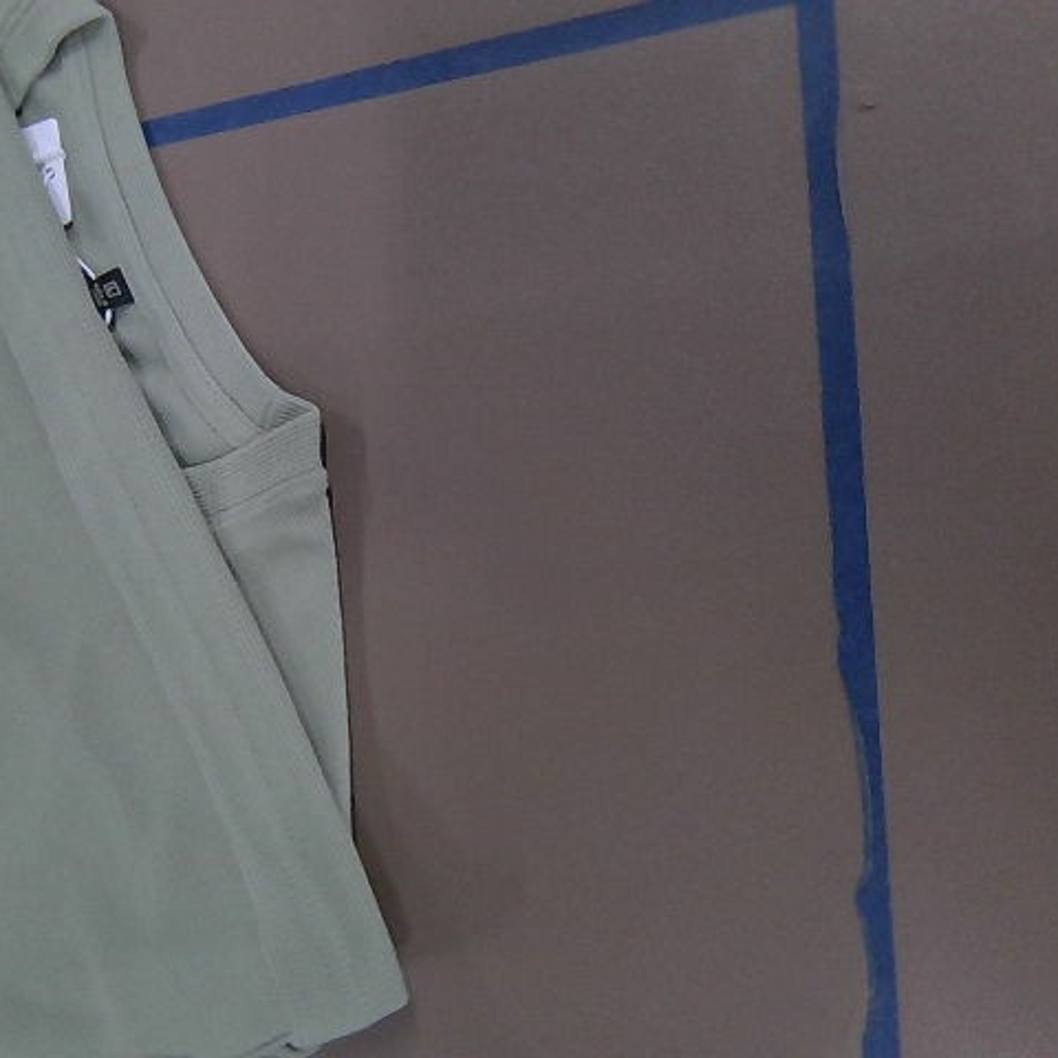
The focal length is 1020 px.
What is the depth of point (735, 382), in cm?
29.4
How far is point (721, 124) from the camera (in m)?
0.29
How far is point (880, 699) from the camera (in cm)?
28.3
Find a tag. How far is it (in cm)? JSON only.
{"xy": [47, 148], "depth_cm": 36.7}
